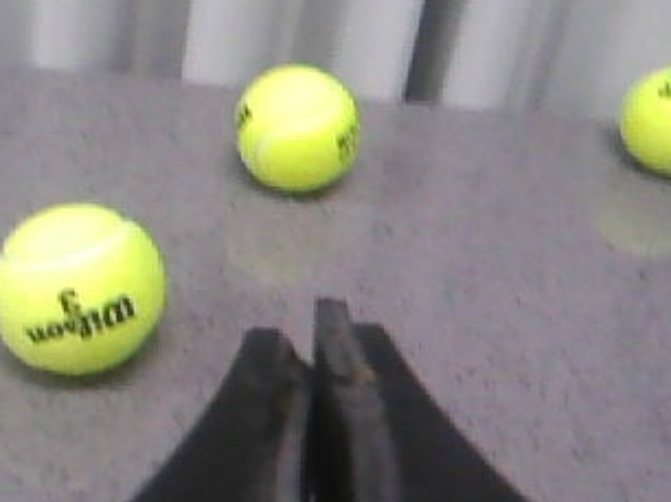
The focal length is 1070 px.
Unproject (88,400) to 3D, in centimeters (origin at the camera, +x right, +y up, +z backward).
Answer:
(-9.8, -5.9, -43.3)

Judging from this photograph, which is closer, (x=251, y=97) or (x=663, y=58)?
(x=251, y=97)

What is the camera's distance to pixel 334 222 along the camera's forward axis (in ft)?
1.881

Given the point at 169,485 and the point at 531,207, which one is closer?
the point at 169,485

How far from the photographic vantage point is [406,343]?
1.632ft

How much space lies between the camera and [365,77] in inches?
27.94

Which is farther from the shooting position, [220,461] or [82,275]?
[82,275]

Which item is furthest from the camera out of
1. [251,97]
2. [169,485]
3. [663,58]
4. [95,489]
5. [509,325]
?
[663,58]

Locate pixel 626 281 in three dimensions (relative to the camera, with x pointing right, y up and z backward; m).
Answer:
(0.151, -0.015, -0.569)

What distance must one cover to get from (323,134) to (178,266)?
104 mm

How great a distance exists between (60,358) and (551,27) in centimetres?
45.3

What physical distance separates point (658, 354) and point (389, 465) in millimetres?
458

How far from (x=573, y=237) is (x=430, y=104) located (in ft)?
0.538

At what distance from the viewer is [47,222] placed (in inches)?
16.54

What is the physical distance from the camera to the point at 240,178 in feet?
1.949

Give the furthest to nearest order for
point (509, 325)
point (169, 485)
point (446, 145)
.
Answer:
point (446, 145) > point (509, 325) > point (169, 485)

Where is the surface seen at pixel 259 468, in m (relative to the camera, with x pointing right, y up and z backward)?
(-0.006, -0.018, -0.090)

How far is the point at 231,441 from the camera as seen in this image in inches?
3.75

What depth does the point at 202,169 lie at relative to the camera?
1.957 ft

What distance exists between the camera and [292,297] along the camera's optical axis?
513mm

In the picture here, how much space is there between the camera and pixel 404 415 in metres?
0.099

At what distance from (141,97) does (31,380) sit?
0.867 feet

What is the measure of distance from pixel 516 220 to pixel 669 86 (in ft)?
0.453
